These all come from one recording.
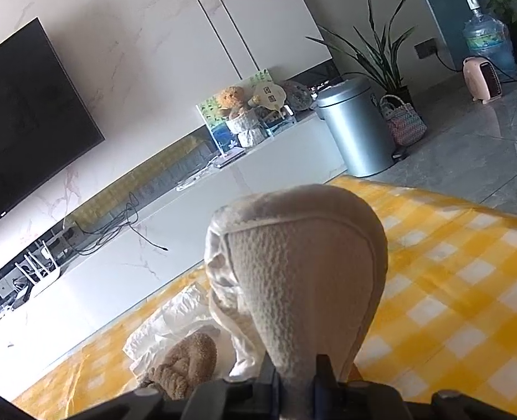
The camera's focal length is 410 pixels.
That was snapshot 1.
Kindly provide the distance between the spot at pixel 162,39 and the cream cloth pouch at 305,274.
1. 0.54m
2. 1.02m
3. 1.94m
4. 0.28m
3
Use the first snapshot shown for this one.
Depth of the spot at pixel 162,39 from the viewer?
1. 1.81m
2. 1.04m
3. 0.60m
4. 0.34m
1
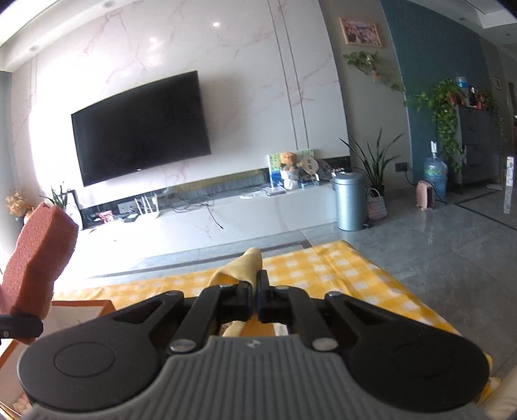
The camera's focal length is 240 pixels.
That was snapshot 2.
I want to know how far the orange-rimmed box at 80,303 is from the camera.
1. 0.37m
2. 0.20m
1
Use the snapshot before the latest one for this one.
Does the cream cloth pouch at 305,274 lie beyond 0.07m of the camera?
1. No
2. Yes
2
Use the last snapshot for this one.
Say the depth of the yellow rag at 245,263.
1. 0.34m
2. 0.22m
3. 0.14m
3
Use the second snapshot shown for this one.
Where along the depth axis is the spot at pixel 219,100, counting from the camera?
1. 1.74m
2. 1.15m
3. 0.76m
1
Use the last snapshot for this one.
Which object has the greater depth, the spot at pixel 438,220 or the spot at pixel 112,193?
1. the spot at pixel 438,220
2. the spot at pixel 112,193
2
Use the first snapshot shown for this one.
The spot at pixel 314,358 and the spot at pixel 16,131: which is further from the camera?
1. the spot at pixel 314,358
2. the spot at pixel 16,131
2
